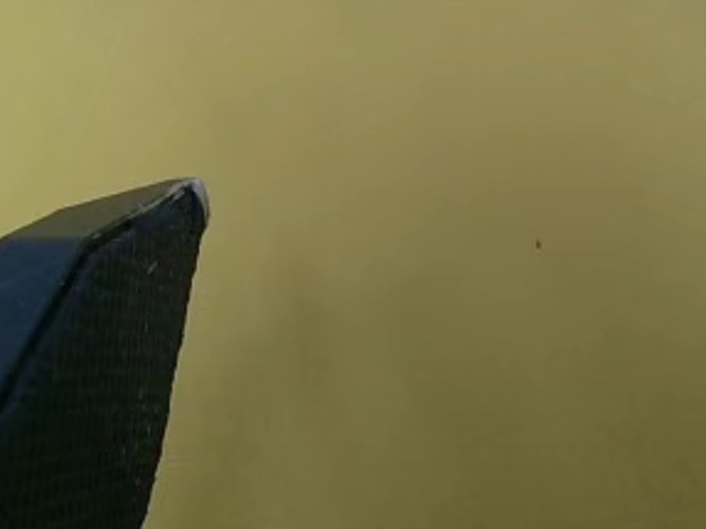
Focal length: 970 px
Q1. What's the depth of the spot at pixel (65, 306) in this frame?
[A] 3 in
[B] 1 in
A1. A

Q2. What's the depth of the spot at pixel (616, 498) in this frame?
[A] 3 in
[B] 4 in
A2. B

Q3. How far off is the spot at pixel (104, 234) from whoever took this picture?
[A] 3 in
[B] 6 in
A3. A

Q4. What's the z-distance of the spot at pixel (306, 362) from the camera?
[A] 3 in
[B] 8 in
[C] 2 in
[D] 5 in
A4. D

